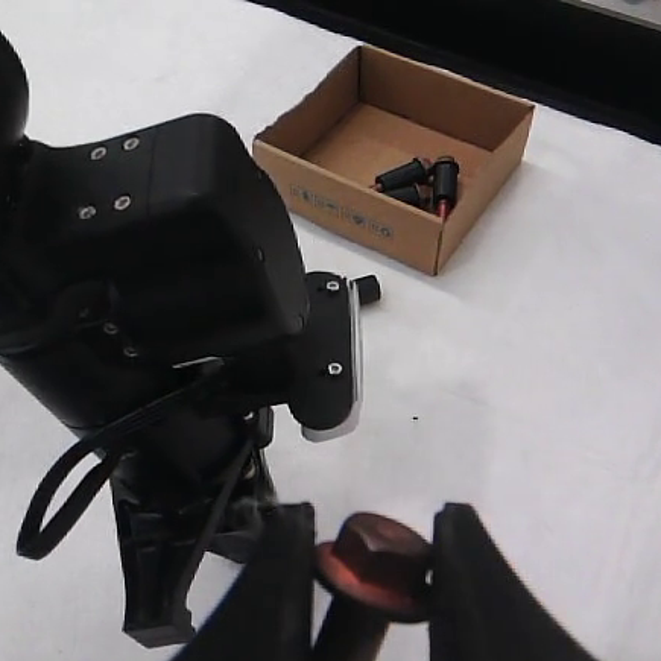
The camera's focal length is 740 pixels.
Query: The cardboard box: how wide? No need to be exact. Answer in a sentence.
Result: The cardboard box measures 16 centimeters across.
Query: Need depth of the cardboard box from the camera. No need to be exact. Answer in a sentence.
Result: The cardboard box has a depth from the camera of 51 centimeters.
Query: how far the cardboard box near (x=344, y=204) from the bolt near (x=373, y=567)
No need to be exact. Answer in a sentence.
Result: Measured point to point, the cardboard box and the bolt are 43 centimeters apart.
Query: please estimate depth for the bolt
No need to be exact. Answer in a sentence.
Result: In camera coordinates, the bolt has a depth of 10 centimeters.
